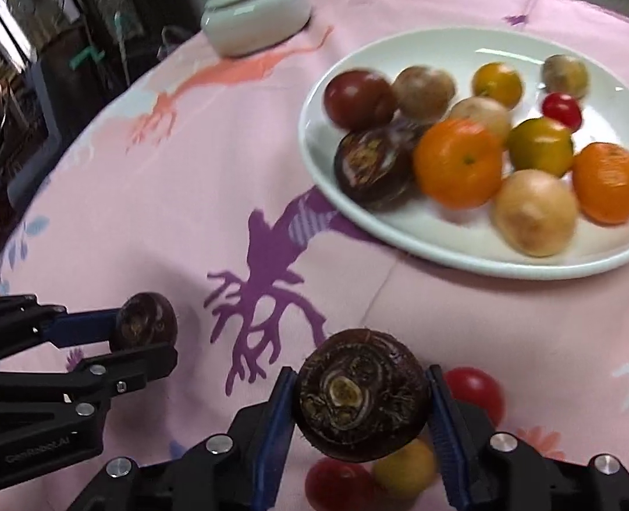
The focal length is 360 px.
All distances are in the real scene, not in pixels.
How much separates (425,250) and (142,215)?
0.759 ft

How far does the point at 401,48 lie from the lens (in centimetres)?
26.6

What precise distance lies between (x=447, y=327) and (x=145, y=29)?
153.6 centimetres

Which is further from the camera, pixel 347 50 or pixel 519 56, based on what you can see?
pixel 347 50

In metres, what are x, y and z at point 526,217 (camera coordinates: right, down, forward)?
(0.097, -0.019, 0.143)

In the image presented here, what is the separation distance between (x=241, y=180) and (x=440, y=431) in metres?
0.218

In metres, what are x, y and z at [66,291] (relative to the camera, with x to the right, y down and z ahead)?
(-0.222, 0.026, 0.261)

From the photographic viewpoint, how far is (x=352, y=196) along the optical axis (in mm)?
178

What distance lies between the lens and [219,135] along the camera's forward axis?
0.297 meters

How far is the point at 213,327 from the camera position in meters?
0.200

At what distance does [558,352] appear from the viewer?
0.137 m

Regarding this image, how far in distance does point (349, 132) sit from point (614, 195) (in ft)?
0.485

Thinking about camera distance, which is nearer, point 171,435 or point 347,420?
point 347,420

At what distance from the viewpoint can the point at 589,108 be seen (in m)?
0.203

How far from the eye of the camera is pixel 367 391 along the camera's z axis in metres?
0.097

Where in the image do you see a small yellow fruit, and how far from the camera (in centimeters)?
(405,467), 11.8 centimeters

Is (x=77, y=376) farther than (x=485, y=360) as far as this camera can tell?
No

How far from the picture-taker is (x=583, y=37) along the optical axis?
0.251m
